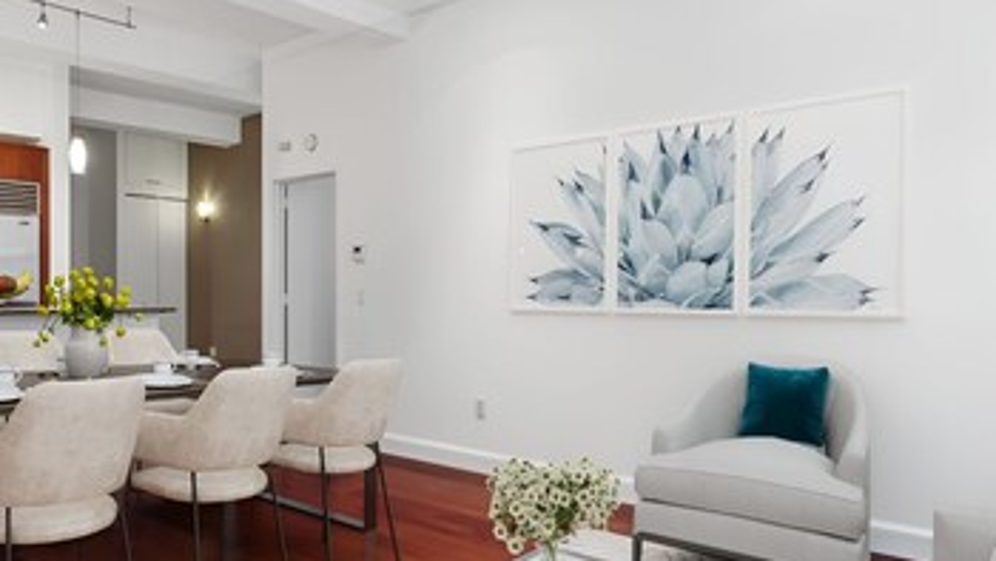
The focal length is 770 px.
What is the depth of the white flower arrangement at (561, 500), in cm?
190.0
